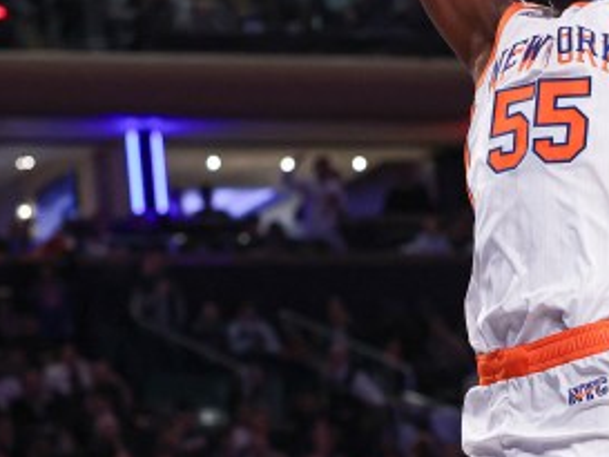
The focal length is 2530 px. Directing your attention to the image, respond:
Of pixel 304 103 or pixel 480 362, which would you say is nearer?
pixel 480 362

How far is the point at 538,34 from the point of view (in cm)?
448

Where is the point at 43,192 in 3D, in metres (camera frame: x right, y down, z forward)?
(-2.72, -0.38, 26.81)

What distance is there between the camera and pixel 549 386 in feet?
13.9

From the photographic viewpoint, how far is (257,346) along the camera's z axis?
20.3 m

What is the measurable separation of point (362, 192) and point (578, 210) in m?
22.5

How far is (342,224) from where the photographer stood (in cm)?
2235

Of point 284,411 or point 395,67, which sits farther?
point 395,67

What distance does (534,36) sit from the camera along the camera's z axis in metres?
4.48

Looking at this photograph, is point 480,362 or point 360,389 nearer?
point 480,362

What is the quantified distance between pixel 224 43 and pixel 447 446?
20.6 feet

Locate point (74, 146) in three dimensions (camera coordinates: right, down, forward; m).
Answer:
(-2.21, -0.80, 24.69)

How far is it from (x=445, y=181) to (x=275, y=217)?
1.72 meters

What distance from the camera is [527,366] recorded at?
4.28 metres

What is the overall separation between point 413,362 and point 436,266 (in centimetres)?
198

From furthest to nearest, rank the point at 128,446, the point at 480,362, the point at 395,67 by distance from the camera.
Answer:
the point at 395,67, the point at 128,446, the point at 480,362

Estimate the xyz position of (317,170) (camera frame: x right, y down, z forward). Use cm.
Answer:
(13, -54, 2355)

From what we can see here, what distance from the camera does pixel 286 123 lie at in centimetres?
2404

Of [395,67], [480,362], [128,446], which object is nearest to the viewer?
[480,362]

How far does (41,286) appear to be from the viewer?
783 inches

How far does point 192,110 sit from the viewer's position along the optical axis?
23252mm

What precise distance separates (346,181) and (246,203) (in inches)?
63.0

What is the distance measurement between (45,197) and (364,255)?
18.6 feet
